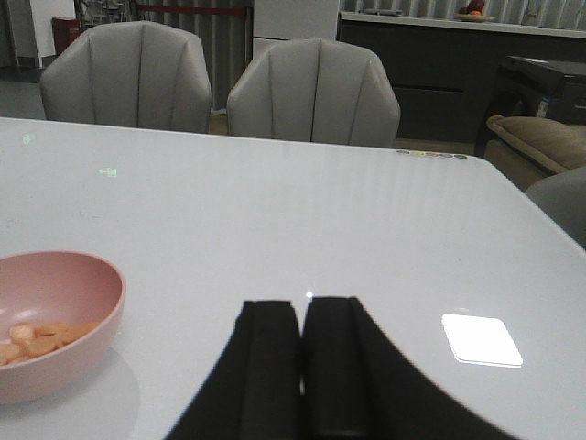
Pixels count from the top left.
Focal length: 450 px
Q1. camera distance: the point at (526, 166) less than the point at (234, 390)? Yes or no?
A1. no

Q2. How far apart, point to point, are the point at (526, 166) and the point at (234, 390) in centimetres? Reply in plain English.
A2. I get 149.4 cm.

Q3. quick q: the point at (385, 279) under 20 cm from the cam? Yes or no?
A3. no

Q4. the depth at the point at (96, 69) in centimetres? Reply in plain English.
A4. It's 132.0 cm away.

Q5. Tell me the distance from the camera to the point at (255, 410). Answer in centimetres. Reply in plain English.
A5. Close to 7.3 cm.

